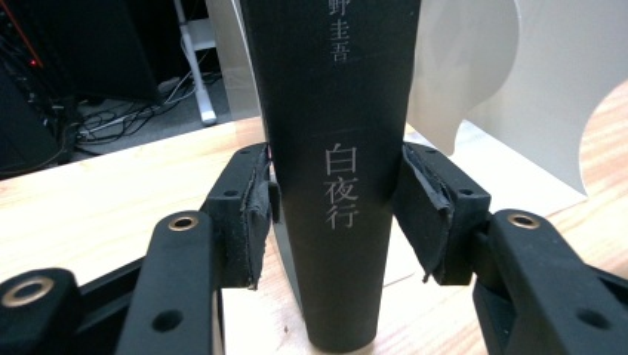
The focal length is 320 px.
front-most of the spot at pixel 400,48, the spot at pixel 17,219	the spot at pixel 400,48
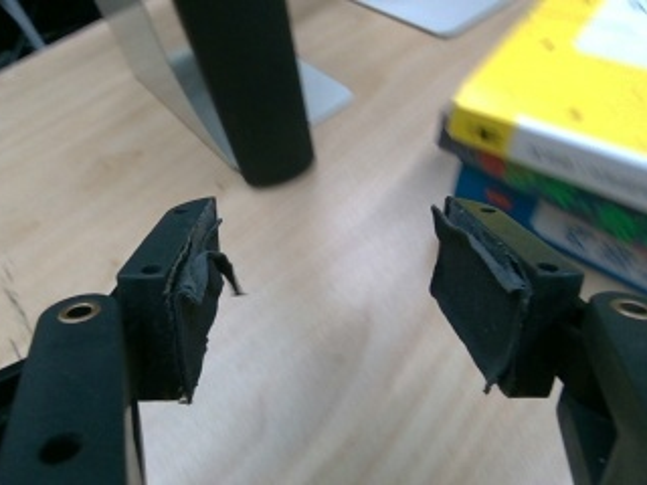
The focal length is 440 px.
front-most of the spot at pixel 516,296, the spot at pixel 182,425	the spot at pixel 516,296
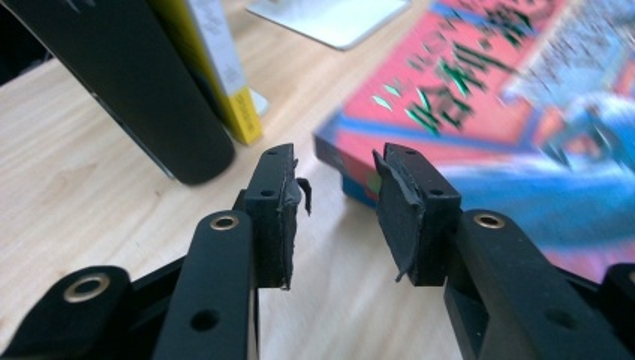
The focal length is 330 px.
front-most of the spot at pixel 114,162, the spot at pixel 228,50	the spot at pixel 228,50
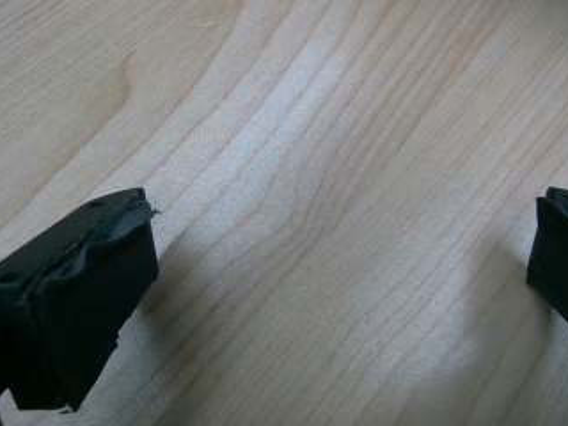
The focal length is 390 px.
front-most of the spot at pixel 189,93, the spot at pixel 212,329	the spot at pixel 212,329
